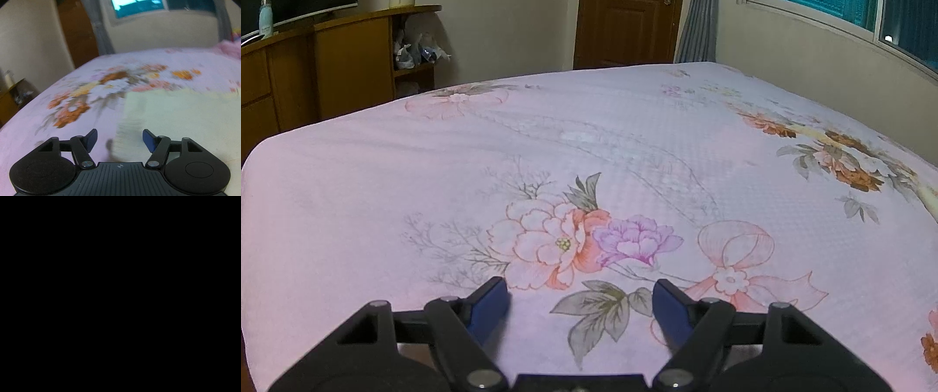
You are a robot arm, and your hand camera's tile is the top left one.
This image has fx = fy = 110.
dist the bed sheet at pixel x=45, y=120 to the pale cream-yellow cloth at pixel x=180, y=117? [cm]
Somewhere around 33.4 cm.

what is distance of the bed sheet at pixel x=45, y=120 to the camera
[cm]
Roughly 27.0 cm from the viewpoint.

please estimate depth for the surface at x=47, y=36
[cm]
Maybe 159.5 cm.

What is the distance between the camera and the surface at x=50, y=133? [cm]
Roughly 21.1 cm.

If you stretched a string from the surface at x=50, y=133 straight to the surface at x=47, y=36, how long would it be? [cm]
They're about 239.3 cm apart.

